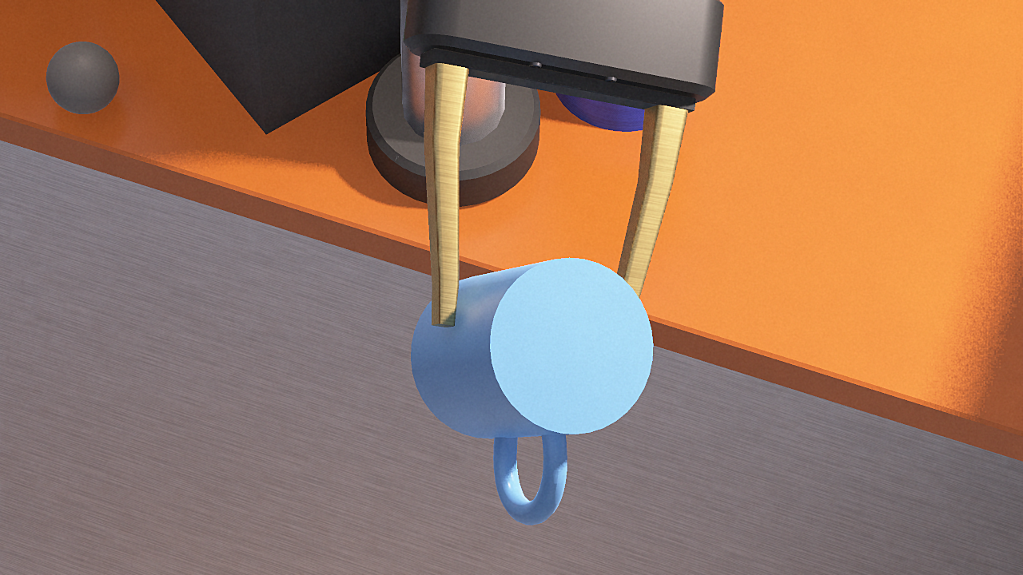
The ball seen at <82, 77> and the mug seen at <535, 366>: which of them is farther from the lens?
The farther one is the ball.

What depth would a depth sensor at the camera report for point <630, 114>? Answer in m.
Somewhere near 1.6 metres.

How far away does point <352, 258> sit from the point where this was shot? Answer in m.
Estimated at 2.5 metres.

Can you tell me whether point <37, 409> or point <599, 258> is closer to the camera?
The closer one is point <599, 258>.

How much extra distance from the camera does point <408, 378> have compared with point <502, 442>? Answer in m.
1.3 metres more distance.

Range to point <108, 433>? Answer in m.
I'd say 2.4 metres.

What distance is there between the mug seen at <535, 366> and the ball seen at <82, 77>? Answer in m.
About 0.6 metres.

